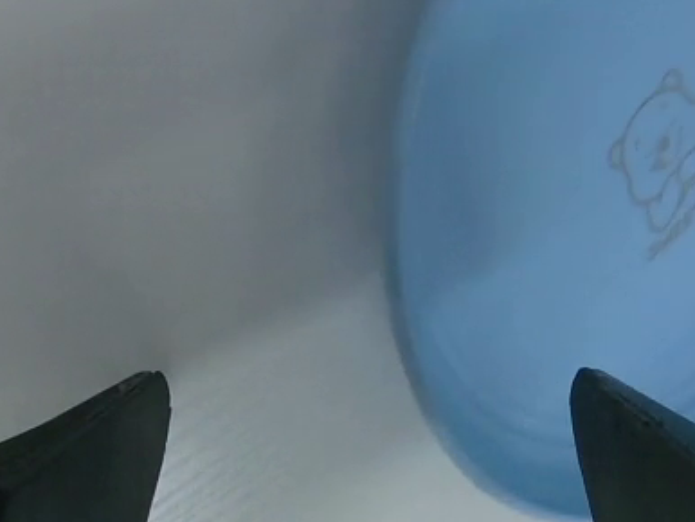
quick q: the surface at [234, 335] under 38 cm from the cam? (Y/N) Y
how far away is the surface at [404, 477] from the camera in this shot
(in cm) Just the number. 18.6
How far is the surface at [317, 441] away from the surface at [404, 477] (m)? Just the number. 0.029
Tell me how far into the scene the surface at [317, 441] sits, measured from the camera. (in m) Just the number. 0.173
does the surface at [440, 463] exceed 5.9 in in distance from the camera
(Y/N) Y
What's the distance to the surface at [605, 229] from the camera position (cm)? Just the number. 19.7
